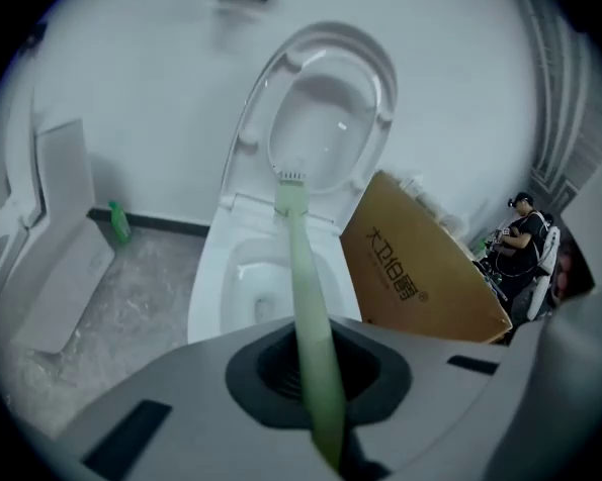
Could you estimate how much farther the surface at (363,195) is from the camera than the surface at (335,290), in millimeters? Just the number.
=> 373
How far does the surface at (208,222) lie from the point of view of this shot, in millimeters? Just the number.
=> 711
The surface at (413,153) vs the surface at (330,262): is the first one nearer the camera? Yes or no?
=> no
